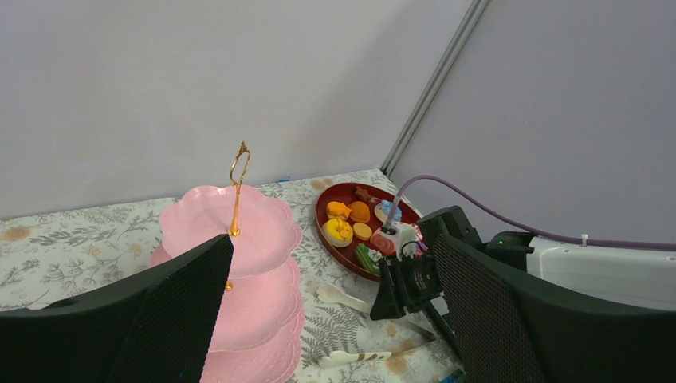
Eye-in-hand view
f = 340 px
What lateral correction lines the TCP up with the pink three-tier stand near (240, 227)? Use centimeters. left by 11.5 cm
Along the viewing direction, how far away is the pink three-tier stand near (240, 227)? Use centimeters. around 40.4 cm
